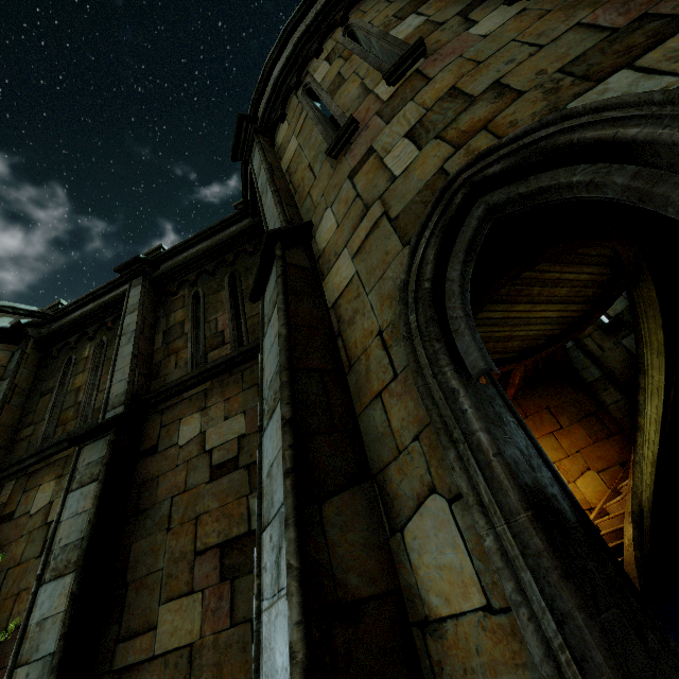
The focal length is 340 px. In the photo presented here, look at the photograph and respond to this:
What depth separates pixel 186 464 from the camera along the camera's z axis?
17.0ft

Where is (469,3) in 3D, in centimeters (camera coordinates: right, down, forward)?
(144, -373, 377)

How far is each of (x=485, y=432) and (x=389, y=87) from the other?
4.03 metres

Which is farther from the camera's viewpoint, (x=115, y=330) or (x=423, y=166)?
(x=115, y=330)

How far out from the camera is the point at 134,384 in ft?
20.7

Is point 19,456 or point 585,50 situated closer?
point 585,50

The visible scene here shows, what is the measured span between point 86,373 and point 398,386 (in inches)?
324

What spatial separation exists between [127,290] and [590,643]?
31.1 ft

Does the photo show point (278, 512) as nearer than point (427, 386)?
No

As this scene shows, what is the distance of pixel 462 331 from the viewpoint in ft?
7.65

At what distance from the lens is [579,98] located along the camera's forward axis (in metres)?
2.17

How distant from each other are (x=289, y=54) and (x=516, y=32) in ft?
15.2

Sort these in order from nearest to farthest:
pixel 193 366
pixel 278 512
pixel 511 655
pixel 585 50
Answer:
pixel 511 655 → pixel 278 512 → pixel 585 50 → pixel 193 366

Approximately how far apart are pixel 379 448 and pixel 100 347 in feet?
27.4

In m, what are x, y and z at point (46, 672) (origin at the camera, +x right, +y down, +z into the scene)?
(-3.06, 3.47, 3.55)

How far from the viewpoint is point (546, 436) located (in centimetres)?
933

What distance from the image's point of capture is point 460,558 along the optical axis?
1719 mm

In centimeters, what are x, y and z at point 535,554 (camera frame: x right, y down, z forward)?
(83, 91, 143)

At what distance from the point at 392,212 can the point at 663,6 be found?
2.11 meters

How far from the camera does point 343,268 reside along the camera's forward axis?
11.6 feet

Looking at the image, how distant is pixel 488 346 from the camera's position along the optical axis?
7336 millimetres

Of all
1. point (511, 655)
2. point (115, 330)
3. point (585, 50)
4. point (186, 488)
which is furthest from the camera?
point (115, 330)

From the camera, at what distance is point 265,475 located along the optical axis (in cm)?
272
